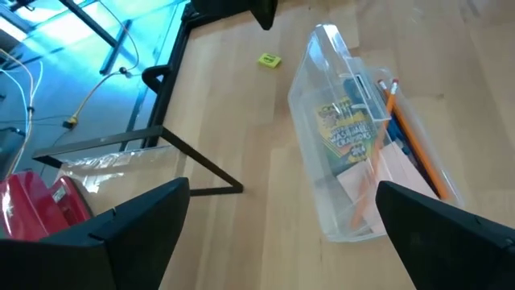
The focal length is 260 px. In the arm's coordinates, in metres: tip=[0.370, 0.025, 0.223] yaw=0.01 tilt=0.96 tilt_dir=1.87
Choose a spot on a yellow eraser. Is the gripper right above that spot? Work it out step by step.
Yellow eraser: at (269, 60)
Where the gripper would land: (346, 266)
Offset right in the image ≈ -0.079 m
Offset up in the image ≈ 0.357 m
Image right, in the arm's axes = (cos(yaw), sin(yaw)) = (cos(0.01), sin(0.01)) = (1.000, 0.010)
Image up, in the arm's axes = (-sin(yaw), cos(yaw)) = (-0.010, 1.000)
Move = offset right * image right + offset up * image up = -0.079 * (1.000, 0.010) + 0.357 * (-0.010, 1.000) = (-0.083, 0.356) m
Target = tip + move = (0.370, 0.025) + (-0.083, 0.356) = (0.287, 0.381) m
Distance to move = sqrt((-0.083)^2 + 0.356^2) = 0.366 m
Lined up (within 0.02 m)? 0.366 >= 0.02, so no
